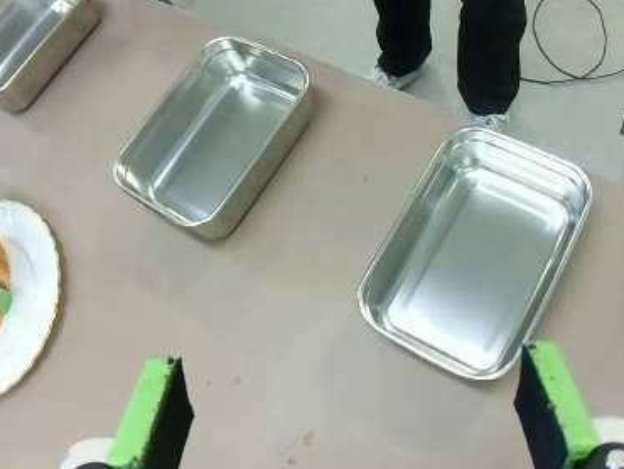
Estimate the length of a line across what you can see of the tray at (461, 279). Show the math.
Physical span ~ 13.5 cm
Edge pixels: (405, 209), (551, 290)
Span in pixels = sqrt((551 - 405)**2 + (290 - 209)**2) = 167 px
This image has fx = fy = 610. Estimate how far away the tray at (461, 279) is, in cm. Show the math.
Distance = focal length * physical span / span in pixels = 610 * 13.5 / 167 = 49.3 cm
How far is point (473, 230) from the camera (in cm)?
50.7
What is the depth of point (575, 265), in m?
0.472
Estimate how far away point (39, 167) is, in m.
0.645
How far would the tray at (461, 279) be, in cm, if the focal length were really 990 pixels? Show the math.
Distance = focal length * physical span / span in pixels = 990 * 13.5 / 167 = 80.0 cm
